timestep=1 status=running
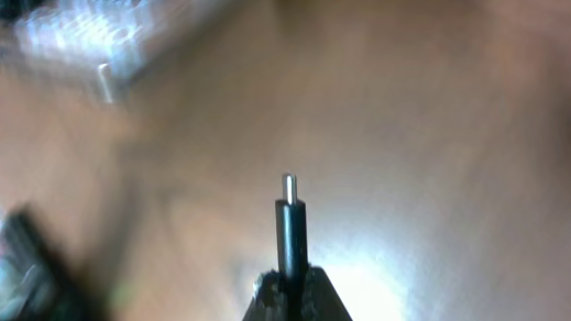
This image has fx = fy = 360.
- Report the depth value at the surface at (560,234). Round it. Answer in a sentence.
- Along the camera's viewing axis, the surface at (560,234) is 18 cm out.
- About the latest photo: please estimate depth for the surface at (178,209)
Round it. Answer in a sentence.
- Along the camera's viewing axis, the surface at (178,209) is 34 cm out.
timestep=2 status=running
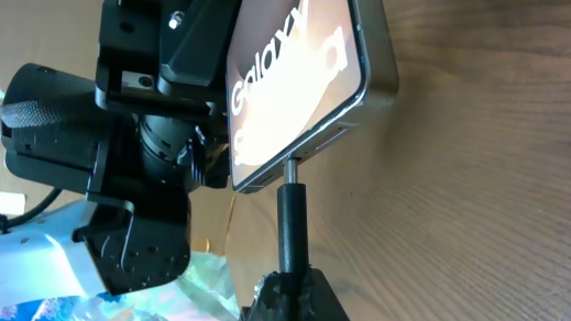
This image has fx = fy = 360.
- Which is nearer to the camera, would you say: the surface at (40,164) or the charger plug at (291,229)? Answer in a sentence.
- Checking the surface at (40,164) against the charger plug at (291,229), the one with less depth is the charger plug at (291,229).
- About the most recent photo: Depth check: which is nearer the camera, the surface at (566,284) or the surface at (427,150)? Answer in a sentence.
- Between the surface at (427,150) and the surface at (566,284), the nearer to the camera turns out to be the surface at (566,284).
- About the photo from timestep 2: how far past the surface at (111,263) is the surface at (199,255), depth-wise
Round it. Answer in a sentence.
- The front-to-back separation from the surface at (111,263) back to the surface at (199,255) is 72 cm.
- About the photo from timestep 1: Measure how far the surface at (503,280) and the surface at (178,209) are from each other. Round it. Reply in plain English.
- Straight-line distance, the surface at (503,280) to the surface at (178,209): 27 cm.
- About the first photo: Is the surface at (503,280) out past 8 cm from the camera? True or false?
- True
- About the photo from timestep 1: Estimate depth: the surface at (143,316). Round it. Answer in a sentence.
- From the lens, the surface at (143,316) is about 35 cm away.
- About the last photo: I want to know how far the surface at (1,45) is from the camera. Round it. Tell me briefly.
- The depth of the surface at (1,45) is 78 cm.
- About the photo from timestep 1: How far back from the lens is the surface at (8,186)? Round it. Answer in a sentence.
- The surface at (8,186) has a depth from the camera of 55 cm.
